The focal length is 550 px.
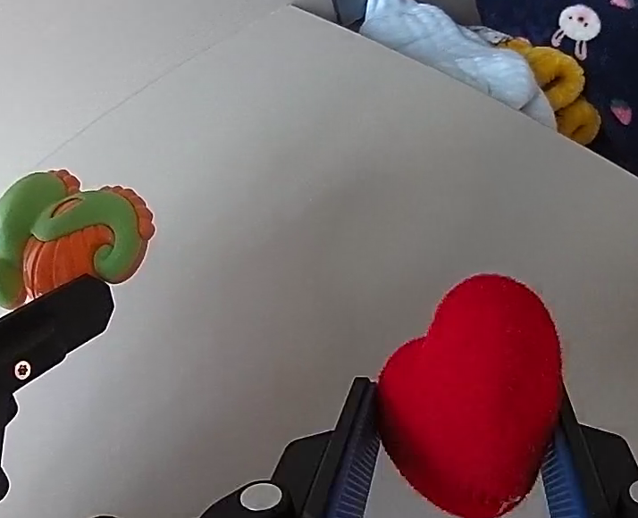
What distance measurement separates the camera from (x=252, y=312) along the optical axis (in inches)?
10.29

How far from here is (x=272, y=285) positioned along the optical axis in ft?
0.878

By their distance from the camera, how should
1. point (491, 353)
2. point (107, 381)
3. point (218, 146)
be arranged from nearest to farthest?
point (491, 353) → point (107, 381) → point (218, 146)

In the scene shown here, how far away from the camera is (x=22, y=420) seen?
0.267 m

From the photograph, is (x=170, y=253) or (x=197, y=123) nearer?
(x=170, y=253)

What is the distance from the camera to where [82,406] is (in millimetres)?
259

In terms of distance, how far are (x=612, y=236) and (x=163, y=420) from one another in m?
0.222

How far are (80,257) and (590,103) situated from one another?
1.333 ft

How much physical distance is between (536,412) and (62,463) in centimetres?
23.9

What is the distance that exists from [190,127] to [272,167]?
100 millimetres

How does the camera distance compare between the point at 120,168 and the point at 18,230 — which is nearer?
the point at 18,230

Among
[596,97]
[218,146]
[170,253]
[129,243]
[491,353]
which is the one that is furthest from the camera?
[596,97]

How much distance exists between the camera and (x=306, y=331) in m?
0.245

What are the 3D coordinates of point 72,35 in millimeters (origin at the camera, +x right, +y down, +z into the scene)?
(-217, -180, 402)

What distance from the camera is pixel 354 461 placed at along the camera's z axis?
92 mm

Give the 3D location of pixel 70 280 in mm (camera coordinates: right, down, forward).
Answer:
(-74, 6, 151)

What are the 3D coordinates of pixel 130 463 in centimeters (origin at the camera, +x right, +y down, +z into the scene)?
(-9.1, 9.1, 23.1)

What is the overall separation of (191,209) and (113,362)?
0.341ft

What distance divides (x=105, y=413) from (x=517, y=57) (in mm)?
359

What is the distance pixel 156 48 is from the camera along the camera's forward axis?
1.475 feet

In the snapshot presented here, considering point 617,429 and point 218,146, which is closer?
point 617,429

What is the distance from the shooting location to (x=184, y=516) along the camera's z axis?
0.679 feet

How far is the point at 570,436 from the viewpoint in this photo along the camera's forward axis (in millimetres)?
86
